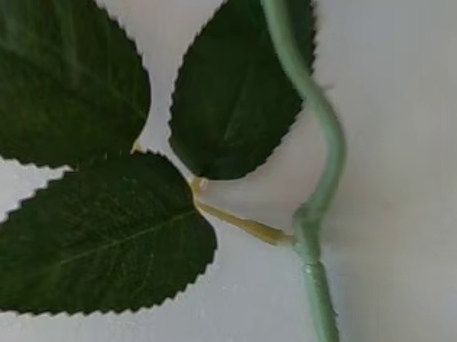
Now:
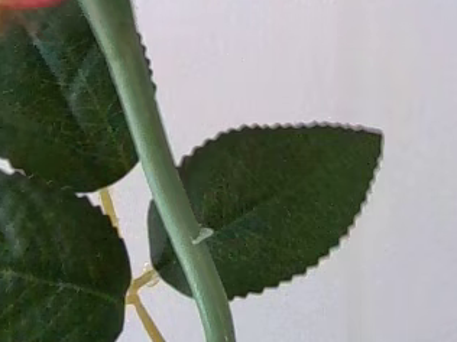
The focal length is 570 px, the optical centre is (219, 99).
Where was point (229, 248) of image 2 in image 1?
moved
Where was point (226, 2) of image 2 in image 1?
out of view
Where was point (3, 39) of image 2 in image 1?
moved
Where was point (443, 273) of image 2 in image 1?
out of view
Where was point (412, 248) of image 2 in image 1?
out of view
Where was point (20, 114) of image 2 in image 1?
moved
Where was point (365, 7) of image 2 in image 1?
out of view
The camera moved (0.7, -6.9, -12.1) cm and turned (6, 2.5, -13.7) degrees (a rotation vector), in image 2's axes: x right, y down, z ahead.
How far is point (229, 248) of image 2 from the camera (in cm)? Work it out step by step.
In image 1: it moved, so can't triangulate
Depth: about 9.7 cm
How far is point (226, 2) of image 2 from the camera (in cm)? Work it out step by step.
In image 1: out of view, so can't triangulate
Depth: about 27.1 cm
